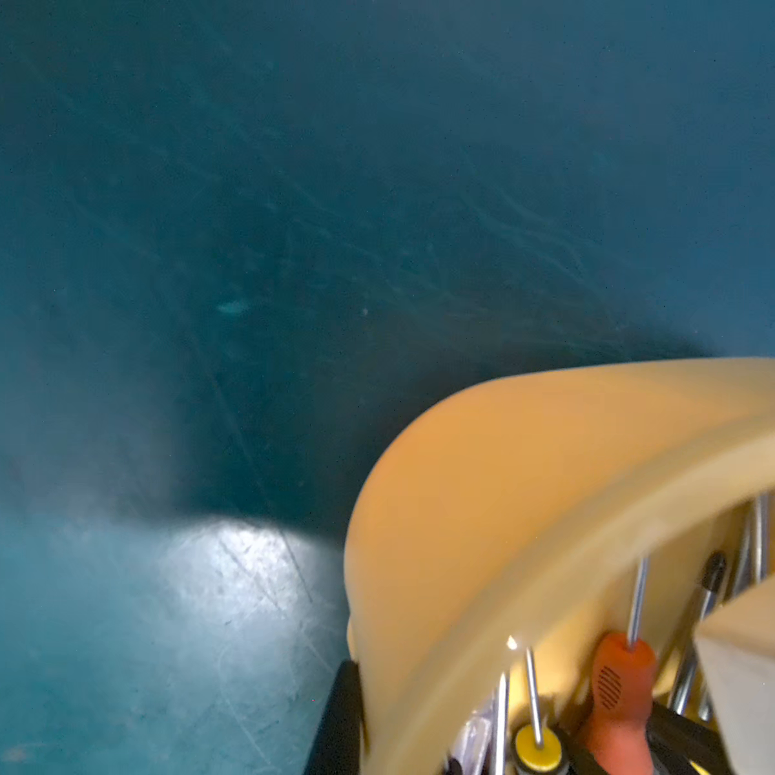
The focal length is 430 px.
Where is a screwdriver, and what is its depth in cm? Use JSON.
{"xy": [624, 660], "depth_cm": 13.5}
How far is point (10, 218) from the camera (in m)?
0.076
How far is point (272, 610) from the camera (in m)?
0.117
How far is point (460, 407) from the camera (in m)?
0.104
